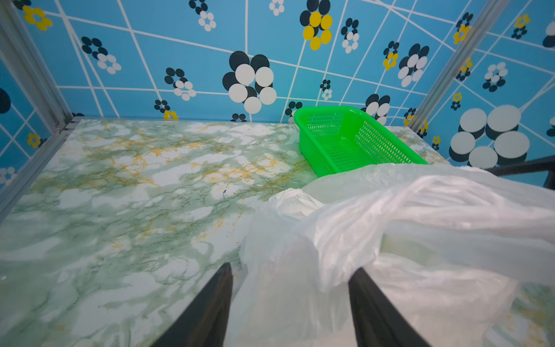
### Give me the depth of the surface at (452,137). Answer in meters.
0.745 meters.

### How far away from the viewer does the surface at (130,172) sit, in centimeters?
39.6 centimeters.

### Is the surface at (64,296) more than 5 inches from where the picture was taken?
Yes.

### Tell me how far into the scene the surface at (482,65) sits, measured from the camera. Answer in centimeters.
65.4 centimeters.

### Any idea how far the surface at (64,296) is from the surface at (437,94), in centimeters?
109.5 centimeters.

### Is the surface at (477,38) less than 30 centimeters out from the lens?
No.

